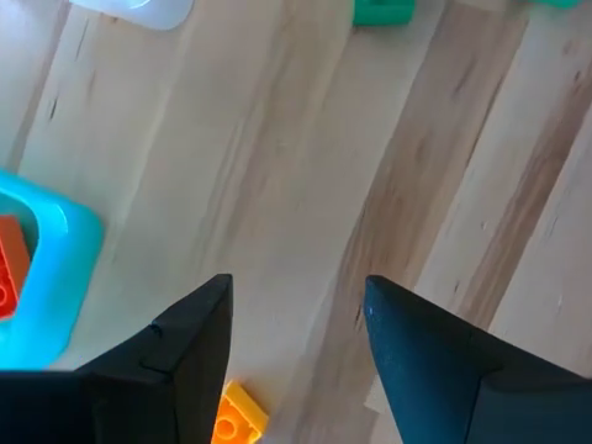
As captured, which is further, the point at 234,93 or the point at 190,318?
the point at 234,93

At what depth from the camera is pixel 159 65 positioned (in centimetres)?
24.3

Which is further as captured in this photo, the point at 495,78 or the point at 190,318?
the point at 495,78

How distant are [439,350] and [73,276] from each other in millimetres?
221

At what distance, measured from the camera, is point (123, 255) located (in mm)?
249

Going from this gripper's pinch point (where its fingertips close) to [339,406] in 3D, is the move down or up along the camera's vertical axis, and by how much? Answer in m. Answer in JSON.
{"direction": "down", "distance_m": 0.088}

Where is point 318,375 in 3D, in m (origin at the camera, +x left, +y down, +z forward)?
(-0.013, 0.091, 0.236)

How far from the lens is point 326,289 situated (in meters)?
0.234

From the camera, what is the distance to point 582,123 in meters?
0.216

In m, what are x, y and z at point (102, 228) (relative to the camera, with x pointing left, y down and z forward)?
(0.125, 0.004, 0.250)

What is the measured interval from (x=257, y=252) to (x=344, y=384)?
0.304 ft

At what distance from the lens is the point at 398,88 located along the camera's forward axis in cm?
22.6

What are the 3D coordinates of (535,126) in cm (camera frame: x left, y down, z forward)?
(-12.6, -5.0, 21.9)

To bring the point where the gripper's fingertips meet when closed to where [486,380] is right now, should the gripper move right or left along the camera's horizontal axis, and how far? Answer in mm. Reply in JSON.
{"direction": "right", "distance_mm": 25}

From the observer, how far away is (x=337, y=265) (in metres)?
0.233

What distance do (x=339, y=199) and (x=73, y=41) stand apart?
0.656ft

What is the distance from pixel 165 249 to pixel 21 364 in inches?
3.91

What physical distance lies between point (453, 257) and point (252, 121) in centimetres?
13.8

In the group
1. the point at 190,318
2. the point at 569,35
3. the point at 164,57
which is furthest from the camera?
the point at 164,57

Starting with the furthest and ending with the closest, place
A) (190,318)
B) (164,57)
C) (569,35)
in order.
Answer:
(164,57)
(569,35)
(190,318)

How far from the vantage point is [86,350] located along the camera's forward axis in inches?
10.01

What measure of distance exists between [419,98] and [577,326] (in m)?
0.147

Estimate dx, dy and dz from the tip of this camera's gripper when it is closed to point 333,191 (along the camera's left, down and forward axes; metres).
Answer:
(-0.019, -0.037, 0.122)

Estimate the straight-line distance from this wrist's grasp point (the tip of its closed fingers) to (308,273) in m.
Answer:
0.126

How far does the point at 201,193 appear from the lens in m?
0.242

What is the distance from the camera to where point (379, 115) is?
0.228 m

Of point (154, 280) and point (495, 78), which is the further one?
point (154, 280)
